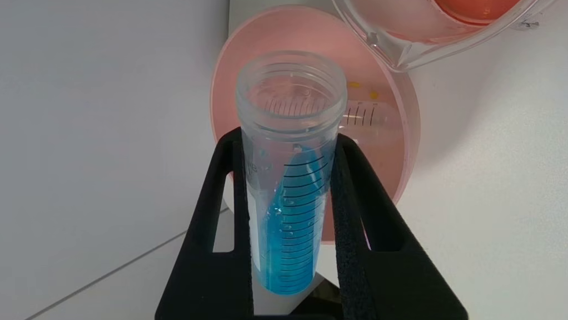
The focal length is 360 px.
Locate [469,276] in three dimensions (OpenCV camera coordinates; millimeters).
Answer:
(132, 83, 266)

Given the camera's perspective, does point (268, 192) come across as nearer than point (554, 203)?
Yes

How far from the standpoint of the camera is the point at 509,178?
228 millimetres

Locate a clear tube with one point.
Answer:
(369,118)

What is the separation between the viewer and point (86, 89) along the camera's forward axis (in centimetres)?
24.7

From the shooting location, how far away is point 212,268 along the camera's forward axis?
0.248 ft

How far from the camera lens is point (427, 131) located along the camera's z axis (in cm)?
25.0

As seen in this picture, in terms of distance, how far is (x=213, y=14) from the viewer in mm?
309

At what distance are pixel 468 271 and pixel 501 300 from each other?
0.026m

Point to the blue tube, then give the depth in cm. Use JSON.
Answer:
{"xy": [289, 207], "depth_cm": 12.2}

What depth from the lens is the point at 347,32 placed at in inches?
7.90

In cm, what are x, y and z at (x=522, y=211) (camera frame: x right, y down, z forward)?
(14.6, 3.1, 23.0)

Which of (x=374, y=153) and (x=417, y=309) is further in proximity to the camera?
(x=374, y=153)

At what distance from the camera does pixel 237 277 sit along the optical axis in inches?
2.91

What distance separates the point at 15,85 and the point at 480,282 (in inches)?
13.29

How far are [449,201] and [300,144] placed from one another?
0.620ft

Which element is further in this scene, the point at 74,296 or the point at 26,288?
the point at 74,296

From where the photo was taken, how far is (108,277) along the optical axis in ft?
1.102

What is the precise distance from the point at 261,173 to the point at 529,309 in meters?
0.233
